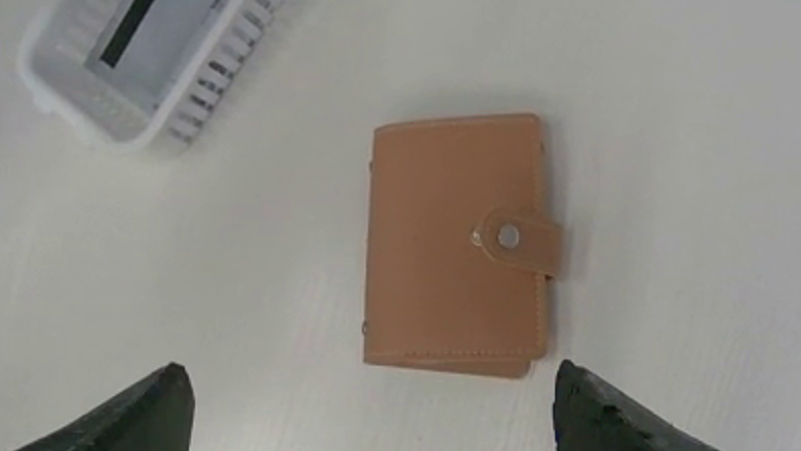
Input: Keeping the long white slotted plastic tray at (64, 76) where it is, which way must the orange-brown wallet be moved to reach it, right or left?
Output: left
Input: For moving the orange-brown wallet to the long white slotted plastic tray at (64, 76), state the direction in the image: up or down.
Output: up
